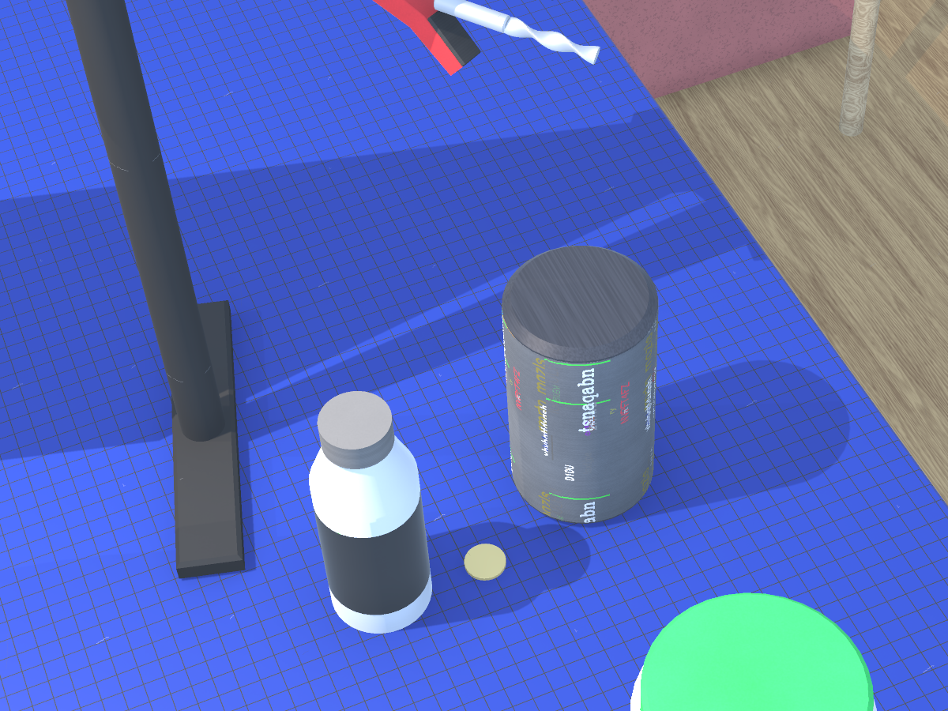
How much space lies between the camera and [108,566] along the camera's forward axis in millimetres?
882

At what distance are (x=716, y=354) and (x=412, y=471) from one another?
0.21 metres

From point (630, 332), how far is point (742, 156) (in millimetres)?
1515

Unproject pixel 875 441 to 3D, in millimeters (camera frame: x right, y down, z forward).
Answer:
(188, 40, 906)

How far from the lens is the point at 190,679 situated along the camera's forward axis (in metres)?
0.84

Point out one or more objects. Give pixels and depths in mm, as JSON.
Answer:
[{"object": "can", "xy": [581, 381], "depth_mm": 802}, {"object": "coin", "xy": [485, 562], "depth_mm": 870}]

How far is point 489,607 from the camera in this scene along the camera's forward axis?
0.86 m

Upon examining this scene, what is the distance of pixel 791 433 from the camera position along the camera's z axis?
91.1cm

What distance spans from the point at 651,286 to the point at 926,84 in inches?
63.88

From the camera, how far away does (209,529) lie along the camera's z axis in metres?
0.88

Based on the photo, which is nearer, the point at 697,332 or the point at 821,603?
the point at 821,603

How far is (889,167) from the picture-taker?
2.25 metres

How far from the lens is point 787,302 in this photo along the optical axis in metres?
0.96

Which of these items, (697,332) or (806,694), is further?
(697,332)

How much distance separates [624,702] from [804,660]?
0.531 feet

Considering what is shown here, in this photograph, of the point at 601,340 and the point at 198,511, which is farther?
the point at 198,511

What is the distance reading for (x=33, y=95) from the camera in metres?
1.10

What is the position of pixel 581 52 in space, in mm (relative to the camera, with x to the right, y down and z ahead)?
(43, -122, 778)
